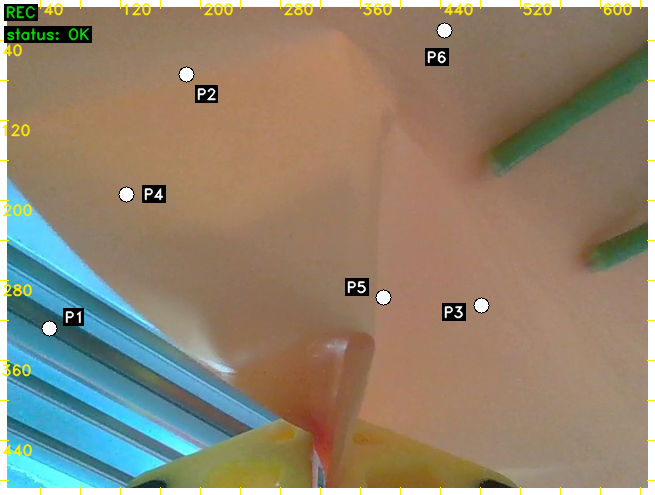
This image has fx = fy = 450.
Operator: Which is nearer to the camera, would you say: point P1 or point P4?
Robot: point P4
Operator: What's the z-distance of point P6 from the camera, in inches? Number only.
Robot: 3.2
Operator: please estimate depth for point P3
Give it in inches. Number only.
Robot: 4.4
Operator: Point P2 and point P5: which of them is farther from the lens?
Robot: point P5
